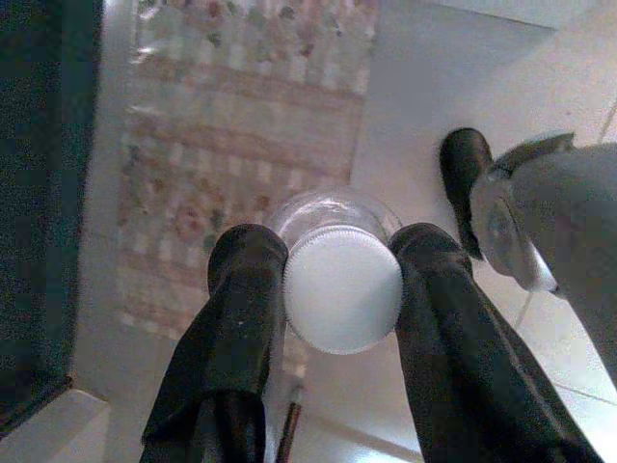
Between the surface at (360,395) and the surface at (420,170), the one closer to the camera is the surface at (420,170).
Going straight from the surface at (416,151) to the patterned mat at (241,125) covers 11.0 inches.
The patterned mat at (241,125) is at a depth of 25.1 inches.
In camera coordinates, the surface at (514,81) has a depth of 21.7 inches.
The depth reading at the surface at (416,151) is 23.5 inches.
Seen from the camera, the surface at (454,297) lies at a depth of 2.7 inches.
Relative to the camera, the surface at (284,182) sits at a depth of 25.5 inches.
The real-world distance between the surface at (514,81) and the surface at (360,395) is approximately 22.2 inches.
